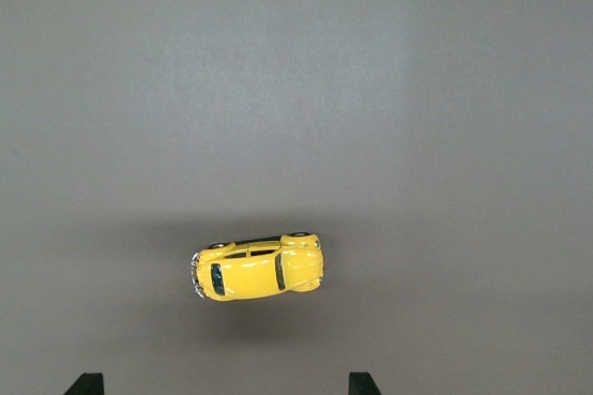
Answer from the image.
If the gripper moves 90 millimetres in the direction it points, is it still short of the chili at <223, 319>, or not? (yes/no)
I can't spot any chili.
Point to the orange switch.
This photo doesn't show any orange switch.
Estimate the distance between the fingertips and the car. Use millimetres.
164 millimetres.
